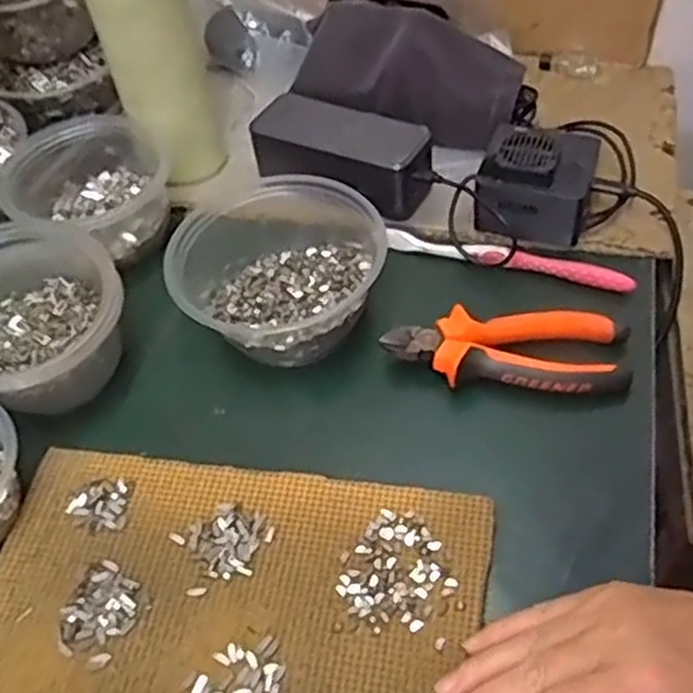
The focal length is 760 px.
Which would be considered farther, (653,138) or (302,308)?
(653,138)

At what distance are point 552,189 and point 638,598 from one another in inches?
11.20

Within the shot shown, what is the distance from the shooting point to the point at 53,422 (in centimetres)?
49.4

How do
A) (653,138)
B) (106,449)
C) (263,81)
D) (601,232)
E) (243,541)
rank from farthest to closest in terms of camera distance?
(263,81)
(653,138)
(601,232)
(106,449)
(243,541)

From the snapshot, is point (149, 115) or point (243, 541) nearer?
point (243, 541)

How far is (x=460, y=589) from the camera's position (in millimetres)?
383

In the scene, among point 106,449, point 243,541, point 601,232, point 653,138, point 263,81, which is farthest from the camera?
point 263,81

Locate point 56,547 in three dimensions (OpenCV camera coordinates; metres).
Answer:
(-0.160, 0.112, 0.430)

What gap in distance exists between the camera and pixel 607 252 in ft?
1.733

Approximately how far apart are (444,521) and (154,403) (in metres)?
0.207

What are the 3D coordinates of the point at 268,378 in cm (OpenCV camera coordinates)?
(-5.0, 2.2, 50.2)

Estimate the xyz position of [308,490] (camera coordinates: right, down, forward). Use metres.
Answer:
(-0.021, 0.083, 0.433)

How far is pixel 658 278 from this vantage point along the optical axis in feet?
1.699

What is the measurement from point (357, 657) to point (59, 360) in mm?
242

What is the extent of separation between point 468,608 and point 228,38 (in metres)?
0.541

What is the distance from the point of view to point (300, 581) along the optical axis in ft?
1.308

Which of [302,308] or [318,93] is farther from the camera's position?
[318,93]

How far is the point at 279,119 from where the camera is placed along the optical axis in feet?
1.923

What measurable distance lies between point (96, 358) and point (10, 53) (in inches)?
11.44

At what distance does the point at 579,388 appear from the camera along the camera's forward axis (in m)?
0.451

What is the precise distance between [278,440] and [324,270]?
123 millimetres

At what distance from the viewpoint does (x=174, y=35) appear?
1.809 feet

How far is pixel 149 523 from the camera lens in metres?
0.432
